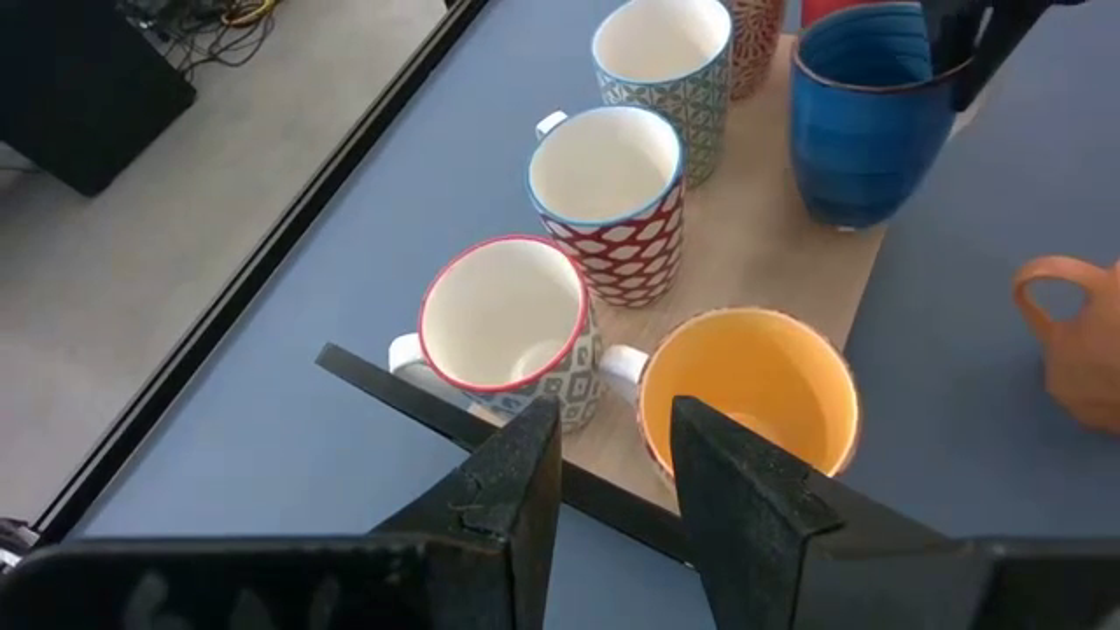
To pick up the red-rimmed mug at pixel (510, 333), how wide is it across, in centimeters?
9.0
